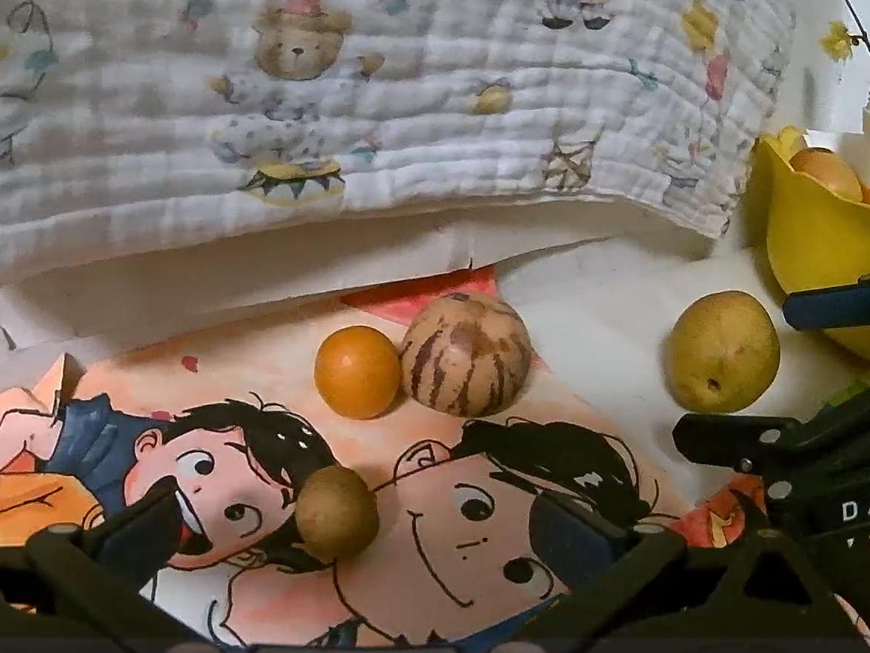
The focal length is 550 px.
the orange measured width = 34 mm
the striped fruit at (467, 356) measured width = 50 mm
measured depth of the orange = 206 mm
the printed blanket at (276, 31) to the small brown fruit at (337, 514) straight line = 147 mm
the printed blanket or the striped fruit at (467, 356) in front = The printed blanket
